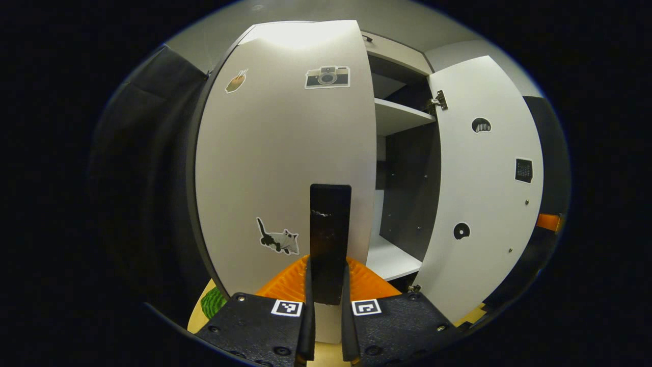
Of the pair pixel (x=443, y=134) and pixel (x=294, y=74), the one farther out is pixel (x=443, y=134).
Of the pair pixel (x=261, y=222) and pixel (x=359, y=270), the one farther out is pixel (x=261, y=222).
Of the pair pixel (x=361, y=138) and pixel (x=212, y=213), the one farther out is pixel (x=212, y=213).
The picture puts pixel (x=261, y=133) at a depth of 7.2 inches.
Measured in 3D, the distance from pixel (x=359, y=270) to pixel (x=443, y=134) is 15.0 inches.
